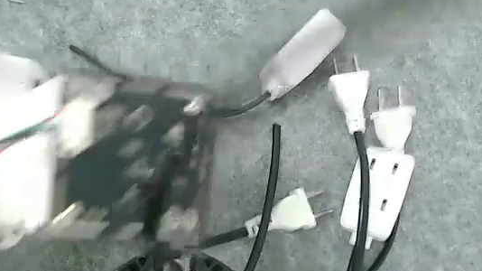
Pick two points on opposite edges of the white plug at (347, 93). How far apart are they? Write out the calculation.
Physical size ≈ 2.0 cm
Opposite edges: (332, 93), (365, 95)
Apparent size = √((365 - 332)² + (95 - 93)²) = 33 px
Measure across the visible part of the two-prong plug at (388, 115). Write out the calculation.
Physical size ≈ 2.4 cm
Opposite edges: (374, 112), (412, 122)
Apparent size = √((412 - 374)² + (122 - 112)²) = 39 px
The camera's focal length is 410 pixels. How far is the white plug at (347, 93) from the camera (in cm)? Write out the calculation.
Distance from the camera = focal length × physical size / apparent size = 410 × 2.0 / 33 = 24.8 cm
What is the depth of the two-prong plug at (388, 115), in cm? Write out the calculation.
Distance from the camera = focal length × physical size / apparent size = 410 × 2.4 / 39 = 25.2 cm
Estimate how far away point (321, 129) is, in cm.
25.0
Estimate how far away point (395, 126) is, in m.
0.244
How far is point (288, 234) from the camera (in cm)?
24.2
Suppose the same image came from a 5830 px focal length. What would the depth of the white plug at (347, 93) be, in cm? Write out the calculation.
Distance from the camera = focal length × physical size / apparent size = 5830 × 2.0 / 33 = 353.3 cm
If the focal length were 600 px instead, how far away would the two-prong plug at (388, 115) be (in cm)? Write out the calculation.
Distance from the camera = focal length × physical size / apparent size = 600 × 2.4 / 39 = 36.9 cm
